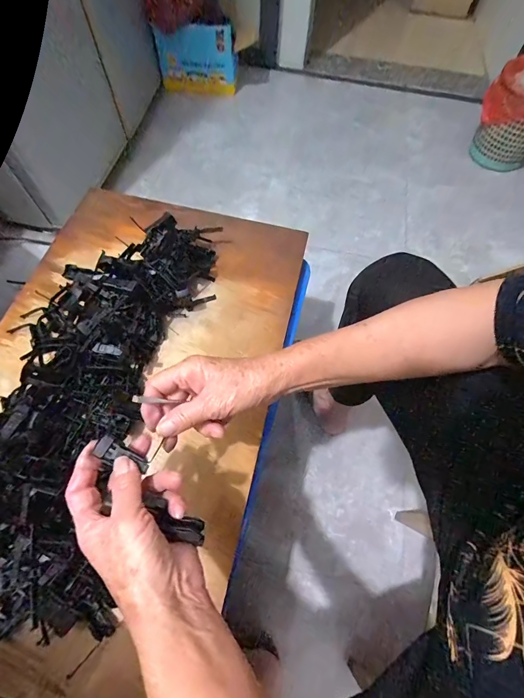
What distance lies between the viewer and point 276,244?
551 mm

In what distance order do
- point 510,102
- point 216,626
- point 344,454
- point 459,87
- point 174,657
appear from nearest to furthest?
point 174,657
point 216,626
point 344,454
point 510,102
point 459,87

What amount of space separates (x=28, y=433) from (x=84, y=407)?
2.26 inches

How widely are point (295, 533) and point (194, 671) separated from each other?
508 mm

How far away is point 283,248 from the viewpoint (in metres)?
0.55

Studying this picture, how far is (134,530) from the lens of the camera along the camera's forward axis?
22.9 centimetres

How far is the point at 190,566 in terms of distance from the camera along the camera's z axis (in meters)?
0.24

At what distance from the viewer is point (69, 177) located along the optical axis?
0.88m

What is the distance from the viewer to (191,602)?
0.741 feet

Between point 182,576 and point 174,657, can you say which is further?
point 182,576

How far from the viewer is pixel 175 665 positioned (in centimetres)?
20.1

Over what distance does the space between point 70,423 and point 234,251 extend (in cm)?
33.8

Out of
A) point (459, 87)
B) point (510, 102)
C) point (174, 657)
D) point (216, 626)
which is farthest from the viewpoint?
point (459, 87)

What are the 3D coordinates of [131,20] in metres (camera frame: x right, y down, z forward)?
(-0.395, -0.992, 1.000)

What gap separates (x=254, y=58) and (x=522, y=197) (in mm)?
1070

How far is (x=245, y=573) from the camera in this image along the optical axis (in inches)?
24.16

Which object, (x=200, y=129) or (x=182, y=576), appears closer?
(x=182, y=576)

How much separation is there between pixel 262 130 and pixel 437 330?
3.942 feet

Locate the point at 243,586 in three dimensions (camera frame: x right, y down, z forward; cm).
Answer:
(-3.4, 43.6, 60.8)

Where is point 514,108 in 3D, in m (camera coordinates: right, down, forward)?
(0.680, -0.648, 0.891)

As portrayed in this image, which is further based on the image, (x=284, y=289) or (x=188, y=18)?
(x=188, y=18)

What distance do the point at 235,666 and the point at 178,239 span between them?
0.48 metres

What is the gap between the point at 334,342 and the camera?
303 mm
